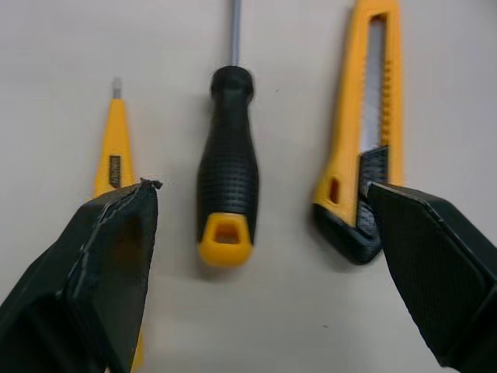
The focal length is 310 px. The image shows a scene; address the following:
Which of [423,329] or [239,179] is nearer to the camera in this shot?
[423,329]

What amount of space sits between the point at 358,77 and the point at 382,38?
3.2 cm

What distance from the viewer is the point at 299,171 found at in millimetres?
134

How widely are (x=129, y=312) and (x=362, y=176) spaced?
10.2 centimetres

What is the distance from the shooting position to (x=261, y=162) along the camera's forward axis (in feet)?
0.446

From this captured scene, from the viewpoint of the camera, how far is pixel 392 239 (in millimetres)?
84

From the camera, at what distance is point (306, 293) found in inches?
4.52

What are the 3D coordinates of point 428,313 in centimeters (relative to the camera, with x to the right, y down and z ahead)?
(4.1, 2.9, 6.9)

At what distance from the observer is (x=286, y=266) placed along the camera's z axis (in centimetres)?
12.0

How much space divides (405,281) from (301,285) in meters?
0.046

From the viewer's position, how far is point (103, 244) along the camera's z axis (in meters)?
0.061

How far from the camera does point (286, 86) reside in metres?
0.153

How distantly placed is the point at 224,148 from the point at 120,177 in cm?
4.5

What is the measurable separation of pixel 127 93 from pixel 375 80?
0.409 ft

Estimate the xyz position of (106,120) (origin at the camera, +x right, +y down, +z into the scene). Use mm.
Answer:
(-68, -32, 146)

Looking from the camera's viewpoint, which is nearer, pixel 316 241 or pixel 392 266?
pixel 392 266

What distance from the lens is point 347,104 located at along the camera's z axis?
144 millimetres

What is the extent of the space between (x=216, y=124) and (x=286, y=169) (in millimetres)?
37

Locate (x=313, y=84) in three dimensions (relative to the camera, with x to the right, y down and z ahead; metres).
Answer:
(0.032, -0.051, 0.153)

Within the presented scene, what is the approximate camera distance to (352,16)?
16.9cm
